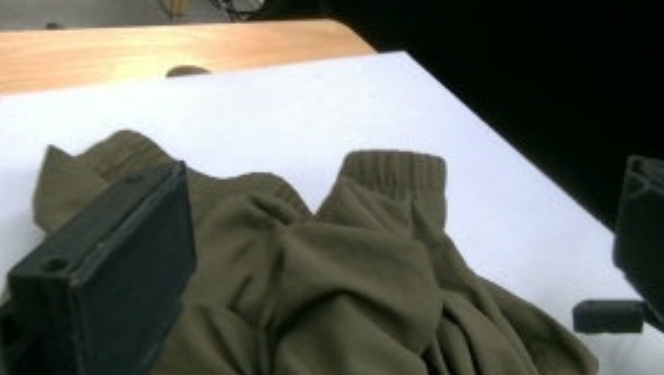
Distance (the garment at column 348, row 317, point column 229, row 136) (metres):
0.240
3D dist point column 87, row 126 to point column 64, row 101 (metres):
0.026
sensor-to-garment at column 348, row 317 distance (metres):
0.142
